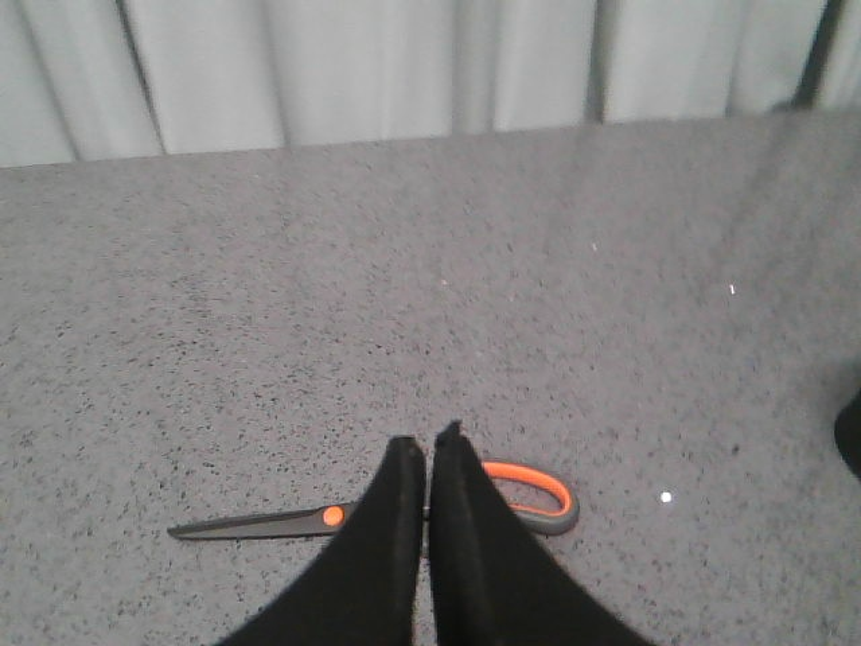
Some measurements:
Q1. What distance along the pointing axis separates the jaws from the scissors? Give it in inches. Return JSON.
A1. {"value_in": 6.8}

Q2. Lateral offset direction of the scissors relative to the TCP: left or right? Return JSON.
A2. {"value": "left"}

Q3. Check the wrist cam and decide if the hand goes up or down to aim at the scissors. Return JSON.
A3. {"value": "down"}

